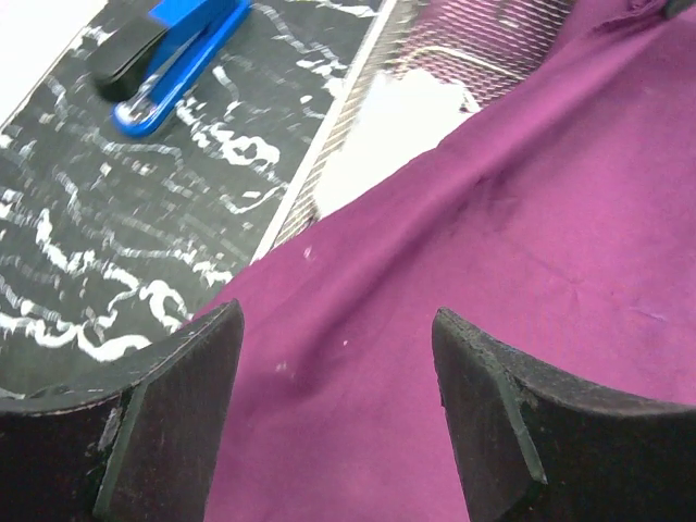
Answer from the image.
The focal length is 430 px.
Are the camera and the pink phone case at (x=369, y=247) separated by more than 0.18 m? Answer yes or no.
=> No pink phone case in view, so I can't say.
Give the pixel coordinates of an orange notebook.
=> No orange notebook in view, so I can't say.
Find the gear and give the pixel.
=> This image doesn't seem to have a gear in it.
